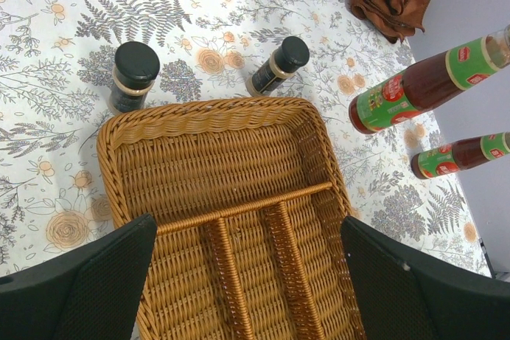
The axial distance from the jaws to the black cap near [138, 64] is 191 millimeters.
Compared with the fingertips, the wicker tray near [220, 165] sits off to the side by 41 millimeters to the left.
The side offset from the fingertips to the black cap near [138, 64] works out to 106 millimeters to the left.
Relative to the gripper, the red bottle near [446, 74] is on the right.
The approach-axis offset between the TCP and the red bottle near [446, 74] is 192 millimeters.
